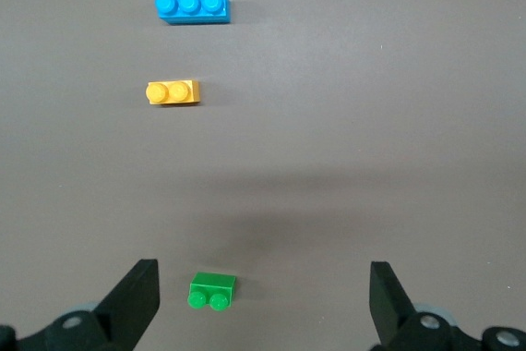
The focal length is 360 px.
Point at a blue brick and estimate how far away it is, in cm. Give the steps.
Location: (188, 8)
Opposite edges: (156, 7), (229, 7)
Apparent size = 229 - 156 = 73 px
Real size ≈ 9.7 cm
Depth = focal length * real size / apparent size = 360 * 9.7 / 73 = 47.8 cm
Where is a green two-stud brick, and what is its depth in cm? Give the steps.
Location: (213, 290)
Opposite edges: (190, 289), (232, 294)
Apparent size = sqrt((232 - 190)^2 + (294 - 289)^2) = 42 px
Real size ≈ 6.2 cm
Depth = focal length * real size / apparent size = 360 * 6.2 / 42 = 53.1 cm
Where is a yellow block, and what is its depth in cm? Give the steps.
Location: (178, 91)
Opposite edges: (146, 92), (198, 92)
Apparent size = 198 - 146 = 52 px
Real size ≈ 7.1 cm
Depth = focal length * real size / apparent size = 360 * 7.1 / 52 = 49.2 cm
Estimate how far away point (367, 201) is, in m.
0.553
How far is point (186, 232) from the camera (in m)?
0.557
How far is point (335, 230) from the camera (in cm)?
55.7
